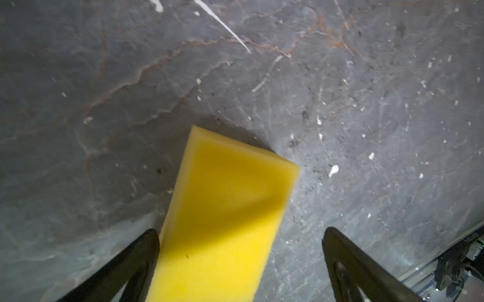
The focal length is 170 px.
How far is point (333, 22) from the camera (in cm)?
13.1
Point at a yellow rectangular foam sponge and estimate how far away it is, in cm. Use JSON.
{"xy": [236, 181], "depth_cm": 9.3}
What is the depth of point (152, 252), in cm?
8.8
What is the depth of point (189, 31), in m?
0.099
